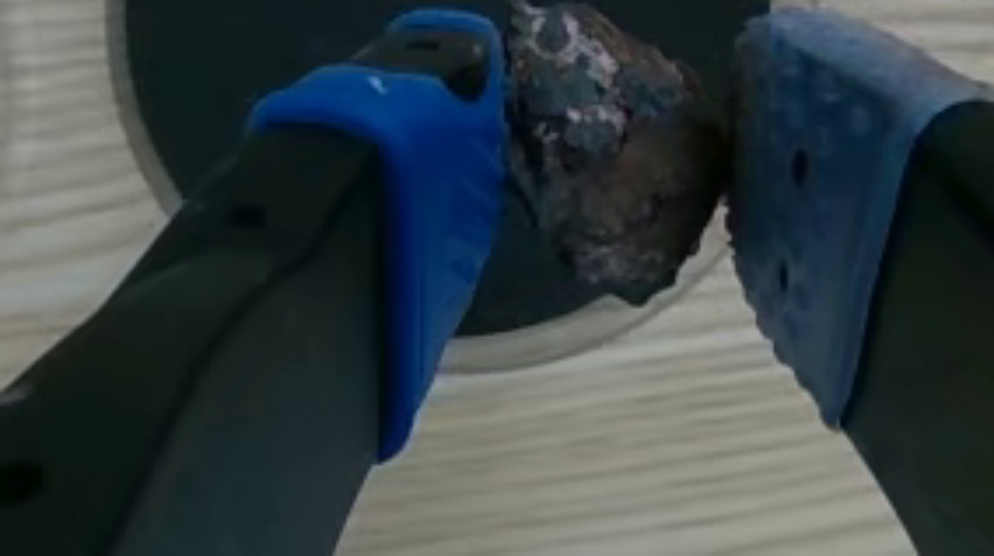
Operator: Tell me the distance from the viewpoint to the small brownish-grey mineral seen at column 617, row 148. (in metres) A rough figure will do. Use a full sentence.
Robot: The range from the camera to the small brownish-grey mineral seen at column 617, row 148 is 0.14 m.
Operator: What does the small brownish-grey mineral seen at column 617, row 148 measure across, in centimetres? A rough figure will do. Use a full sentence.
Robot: The real-world width of the small brownish-grey mineral seen at column 617, row 148 is close to 2 cm.
